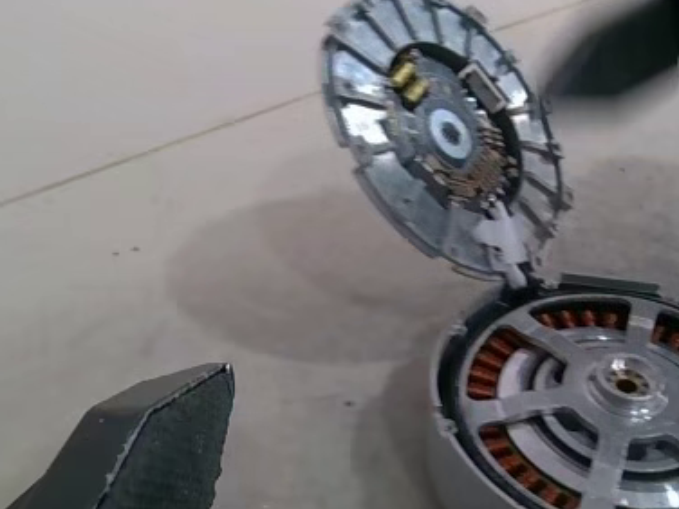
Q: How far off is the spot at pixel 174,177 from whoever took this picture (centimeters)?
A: 30.0 cm
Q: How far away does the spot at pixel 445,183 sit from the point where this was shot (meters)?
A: 0.199 m
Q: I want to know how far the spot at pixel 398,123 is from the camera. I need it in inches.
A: 7.8 in
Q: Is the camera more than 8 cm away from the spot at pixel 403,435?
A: yes
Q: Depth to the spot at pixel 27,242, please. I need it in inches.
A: 10.3 in
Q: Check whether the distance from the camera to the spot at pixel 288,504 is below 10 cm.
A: no
